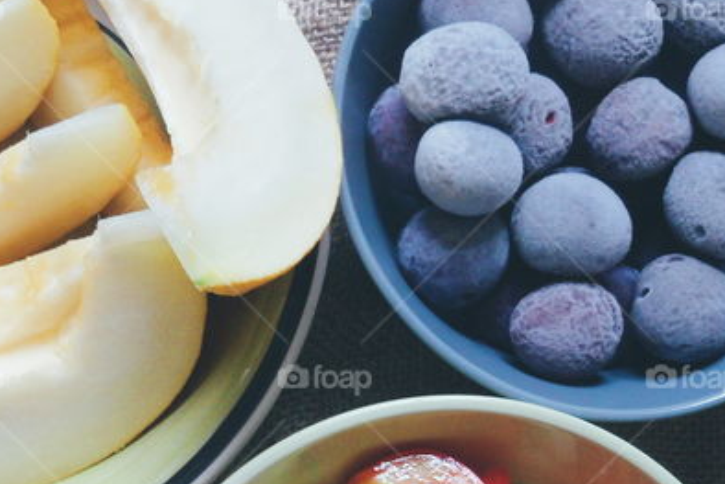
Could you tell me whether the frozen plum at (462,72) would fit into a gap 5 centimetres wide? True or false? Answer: True.
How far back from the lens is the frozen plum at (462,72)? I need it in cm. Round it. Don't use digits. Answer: Fifty-three centimetres.
